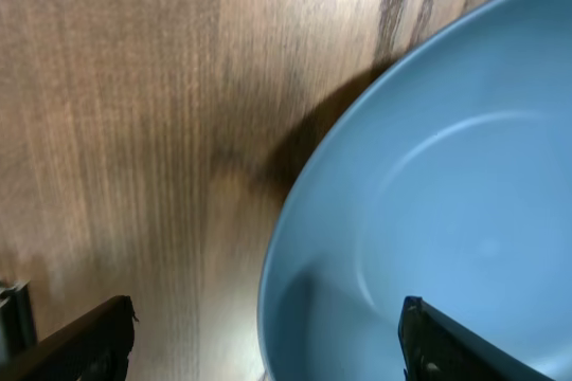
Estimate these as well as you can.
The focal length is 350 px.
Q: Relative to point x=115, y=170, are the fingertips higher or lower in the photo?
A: lower
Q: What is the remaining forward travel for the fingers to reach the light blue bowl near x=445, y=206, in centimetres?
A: around 5.6 centimetres
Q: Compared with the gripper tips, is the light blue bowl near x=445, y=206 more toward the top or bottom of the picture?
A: top
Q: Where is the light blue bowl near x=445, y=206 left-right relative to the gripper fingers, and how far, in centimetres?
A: right: 7.5 centimetres
